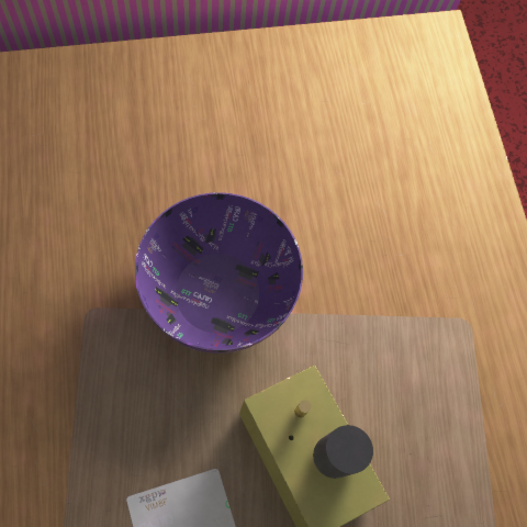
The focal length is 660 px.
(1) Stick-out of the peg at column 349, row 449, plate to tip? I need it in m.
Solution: 0.061
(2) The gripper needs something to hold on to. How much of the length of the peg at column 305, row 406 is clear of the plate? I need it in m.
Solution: 0.027
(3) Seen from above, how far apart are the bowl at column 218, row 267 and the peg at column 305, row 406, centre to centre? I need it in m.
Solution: 0.142
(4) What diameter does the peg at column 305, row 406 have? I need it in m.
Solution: 0.010
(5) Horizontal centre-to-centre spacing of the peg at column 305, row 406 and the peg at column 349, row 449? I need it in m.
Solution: 0.043
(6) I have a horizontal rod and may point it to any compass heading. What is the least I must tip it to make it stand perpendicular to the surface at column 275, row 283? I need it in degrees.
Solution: 36
